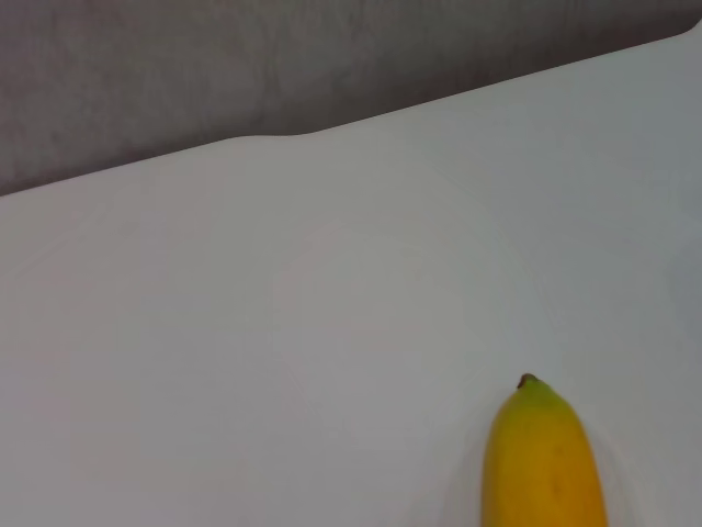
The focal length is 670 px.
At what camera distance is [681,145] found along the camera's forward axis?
1.316ft

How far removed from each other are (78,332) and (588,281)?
264mm

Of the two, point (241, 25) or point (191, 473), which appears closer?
point (191, 473)

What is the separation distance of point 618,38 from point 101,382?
0.45 meters

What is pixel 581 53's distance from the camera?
519 millimetres

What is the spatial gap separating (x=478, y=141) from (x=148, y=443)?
25.7cm

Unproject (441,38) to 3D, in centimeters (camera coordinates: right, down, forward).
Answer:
(6.9, -16.0, 47.2)

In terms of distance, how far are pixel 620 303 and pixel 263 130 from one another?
0.850 ft

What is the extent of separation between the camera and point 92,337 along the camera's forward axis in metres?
0.35

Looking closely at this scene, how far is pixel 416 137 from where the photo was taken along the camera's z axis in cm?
42.1

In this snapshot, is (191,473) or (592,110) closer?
(191,473)

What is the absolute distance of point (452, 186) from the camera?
391 millimetres

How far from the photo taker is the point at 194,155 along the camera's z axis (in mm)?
430

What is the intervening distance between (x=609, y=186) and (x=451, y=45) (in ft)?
0.54

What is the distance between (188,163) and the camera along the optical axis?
42.6 centimetres

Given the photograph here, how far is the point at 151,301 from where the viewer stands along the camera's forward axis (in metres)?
0.36

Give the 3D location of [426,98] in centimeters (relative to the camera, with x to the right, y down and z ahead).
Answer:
(6.1, -12.5, 49.6)

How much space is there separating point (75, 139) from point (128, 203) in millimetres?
62

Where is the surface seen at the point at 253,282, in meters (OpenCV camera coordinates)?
(-0.048, 0.009, 0.358)

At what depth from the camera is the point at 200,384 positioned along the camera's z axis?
32.6cm

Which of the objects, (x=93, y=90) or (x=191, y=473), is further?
(x=93, y=90)
